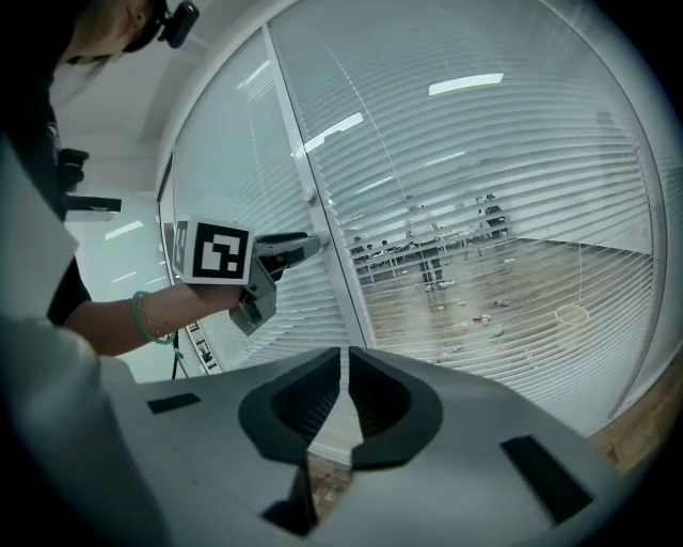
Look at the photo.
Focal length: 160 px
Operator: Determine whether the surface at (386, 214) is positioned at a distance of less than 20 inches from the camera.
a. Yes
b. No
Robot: a.
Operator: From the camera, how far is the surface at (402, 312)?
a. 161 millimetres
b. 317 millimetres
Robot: b.
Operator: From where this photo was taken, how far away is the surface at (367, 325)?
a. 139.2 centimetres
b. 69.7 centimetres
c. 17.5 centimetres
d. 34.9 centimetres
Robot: d.
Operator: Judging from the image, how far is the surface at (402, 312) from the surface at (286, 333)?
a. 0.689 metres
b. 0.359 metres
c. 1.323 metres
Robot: b.
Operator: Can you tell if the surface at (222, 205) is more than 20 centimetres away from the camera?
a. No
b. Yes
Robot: b.
